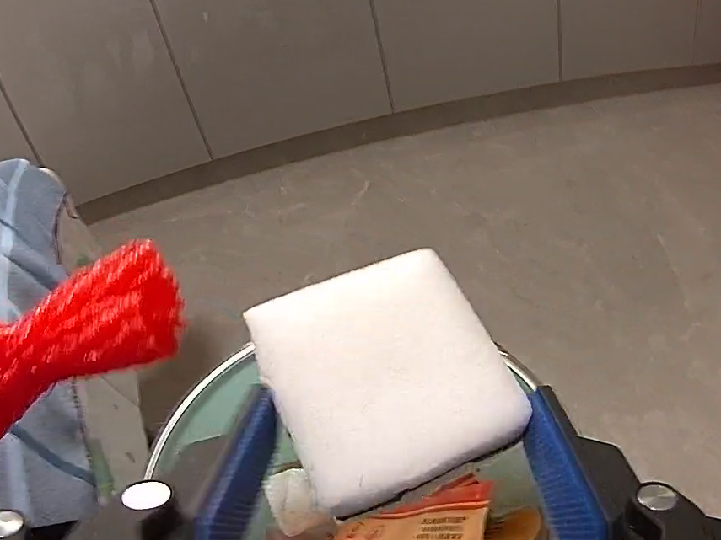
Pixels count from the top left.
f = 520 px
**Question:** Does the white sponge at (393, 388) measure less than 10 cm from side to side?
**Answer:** yes

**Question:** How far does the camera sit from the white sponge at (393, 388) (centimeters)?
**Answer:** roughly 11.6 cm

